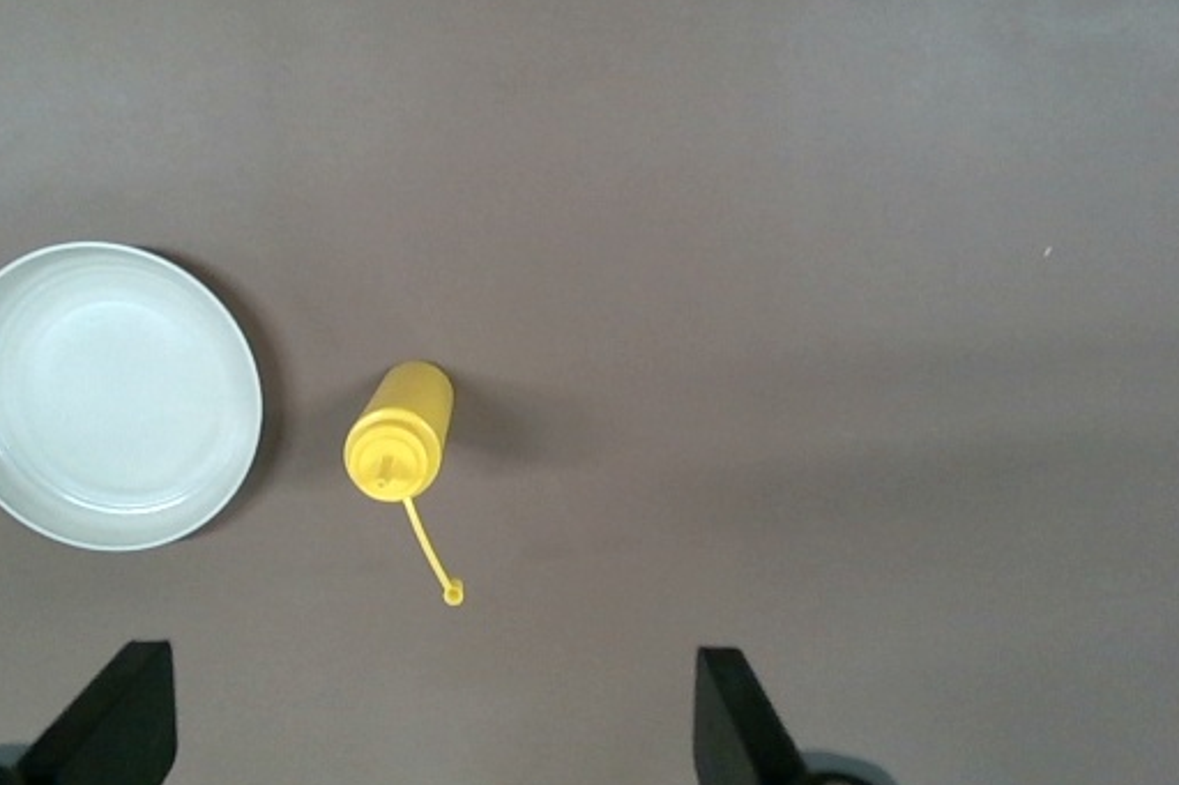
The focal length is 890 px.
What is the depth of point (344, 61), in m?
0.539
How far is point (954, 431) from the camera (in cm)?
57.9
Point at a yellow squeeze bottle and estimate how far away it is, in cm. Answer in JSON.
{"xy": [394, 440], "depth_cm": 43.0}
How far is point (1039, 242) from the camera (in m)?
0.557
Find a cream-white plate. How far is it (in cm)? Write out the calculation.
Pixel: (104, 378)
Edges: (103, 245), (103, 549)
Apparent size = 549 − 245 = 304 px
Real size ≈ 19.6 cm
Distance = focal length × real size ÷ apparent size = 890 × 19.6 ÷ 304 = 57.4 cm
